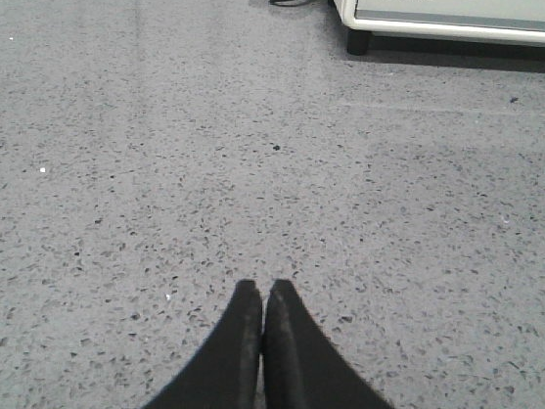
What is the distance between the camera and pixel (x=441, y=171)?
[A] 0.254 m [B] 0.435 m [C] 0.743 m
[A] 0.254 m
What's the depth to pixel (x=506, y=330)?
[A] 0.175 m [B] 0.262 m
[A] 0.175 m
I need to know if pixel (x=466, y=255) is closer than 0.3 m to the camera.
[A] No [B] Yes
[B] Yes
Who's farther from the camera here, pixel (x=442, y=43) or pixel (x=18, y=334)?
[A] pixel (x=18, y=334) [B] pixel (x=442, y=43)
[B] pixel (x=442, y=43)
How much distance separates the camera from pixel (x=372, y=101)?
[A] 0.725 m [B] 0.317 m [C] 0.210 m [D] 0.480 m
[B] 0.317 m
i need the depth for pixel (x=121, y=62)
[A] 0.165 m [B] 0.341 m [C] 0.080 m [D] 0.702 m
[B] 0.341 m
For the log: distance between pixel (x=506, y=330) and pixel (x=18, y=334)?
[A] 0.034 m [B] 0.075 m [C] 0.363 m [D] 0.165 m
[D] 0.165 m
